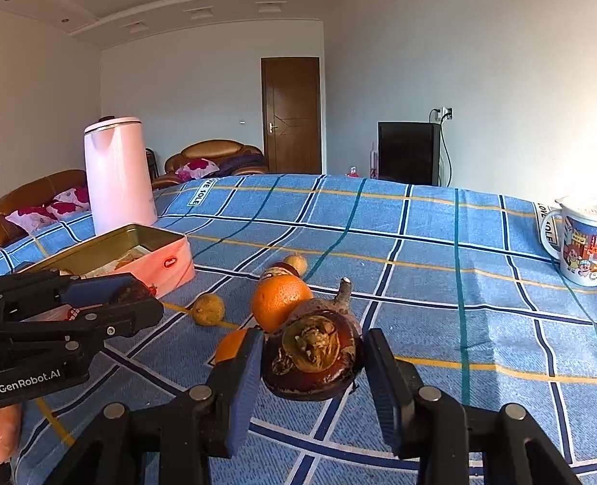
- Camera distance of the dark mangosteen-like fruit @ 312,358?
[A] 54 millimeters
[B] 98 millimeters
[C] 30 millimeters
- [B]
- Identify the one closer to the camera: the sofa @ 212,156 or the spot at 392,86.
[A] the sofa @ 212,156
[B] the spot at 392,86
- [B]
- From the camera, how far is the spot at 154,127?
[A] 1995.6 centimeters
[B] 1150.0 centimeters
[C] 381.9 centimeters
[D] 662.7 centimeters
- [C]
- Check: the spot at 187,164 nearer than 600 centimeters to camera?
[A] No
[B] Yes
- [B]
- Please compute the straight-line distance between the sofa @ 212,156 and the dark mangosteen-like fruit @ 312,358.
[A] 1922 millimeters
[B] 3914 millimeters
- [B]
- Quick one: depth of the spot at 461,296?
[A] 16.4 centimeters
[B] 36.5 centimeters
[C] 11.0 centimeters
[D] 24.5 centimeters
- [D]
